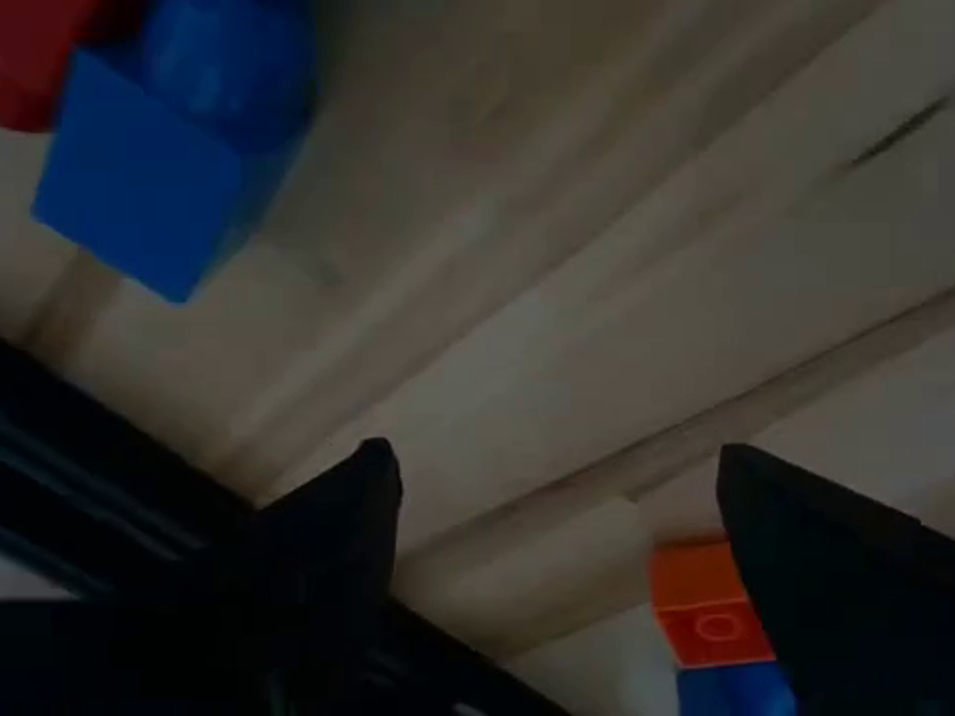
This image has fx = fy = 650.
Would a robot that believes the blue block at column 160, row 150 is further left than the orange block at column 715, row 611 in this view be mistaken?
no
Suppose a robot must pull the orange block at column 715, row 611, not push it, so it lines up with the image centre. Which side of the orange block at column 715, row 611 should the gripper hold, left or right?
left
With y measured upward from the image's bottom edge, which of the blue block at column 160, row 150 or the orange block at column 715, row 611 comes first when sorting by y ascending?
the orange block
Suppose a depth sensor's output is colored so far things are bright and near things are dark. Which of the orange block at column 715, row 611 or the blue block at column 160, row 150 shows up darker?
the blue block
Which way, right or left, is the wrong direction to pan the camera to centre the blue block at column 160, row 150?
right
